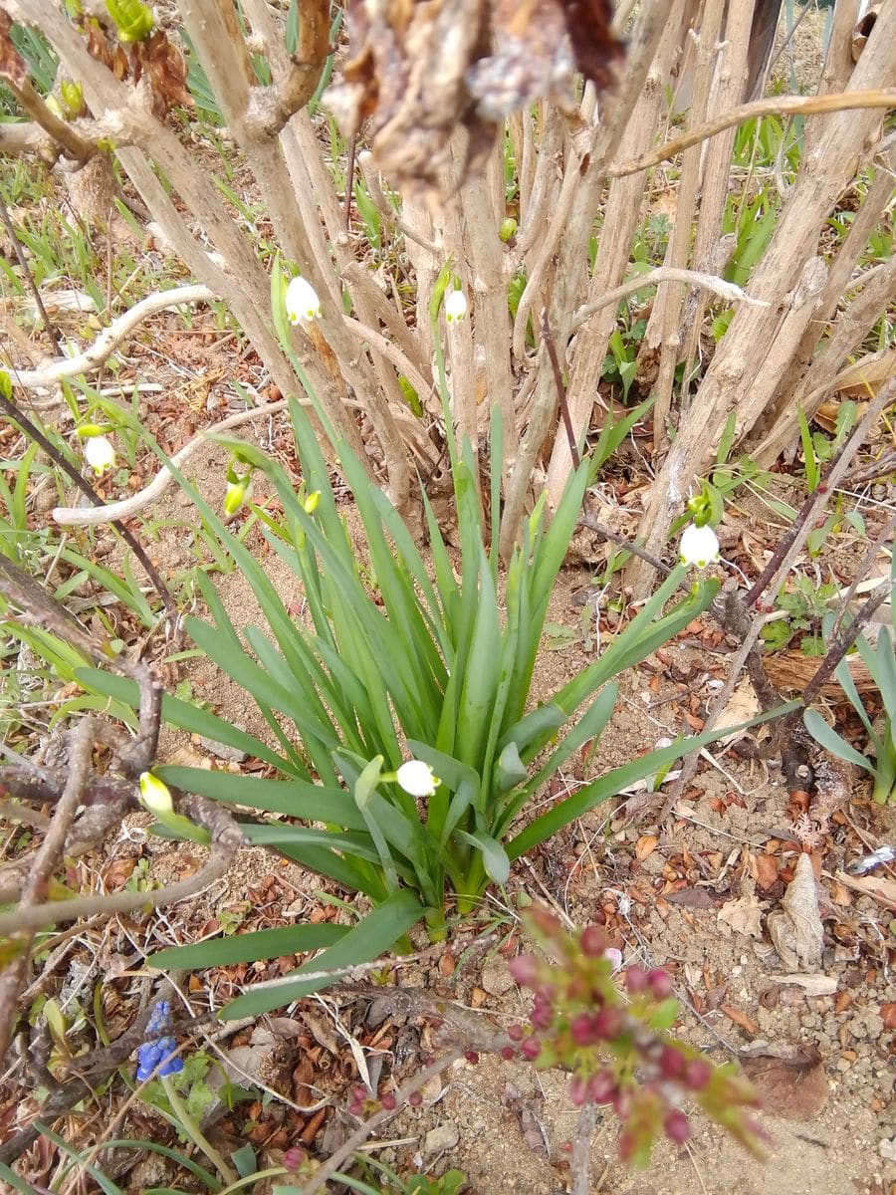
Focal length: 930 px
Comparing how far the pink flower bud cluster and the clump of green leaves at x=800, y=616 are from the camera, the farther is the clump of green leaves.
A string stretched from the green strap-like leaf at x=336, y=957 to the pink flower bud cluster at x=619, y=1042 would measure 16.8 cm.
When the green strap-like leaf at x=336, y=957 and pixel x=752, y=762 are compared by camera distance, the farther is pixel x=752, y=762.
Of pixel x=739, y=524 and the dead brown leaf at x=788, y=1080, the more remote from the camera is pixel x=739, y=524.
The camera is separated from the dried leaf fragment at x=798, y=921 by 50.9 cm.
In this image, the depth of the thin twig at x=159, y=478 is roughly 53.0 cm.
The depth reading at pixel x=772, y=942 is 51.3 cm.
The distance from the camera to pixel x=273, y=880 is 56.2 cm.
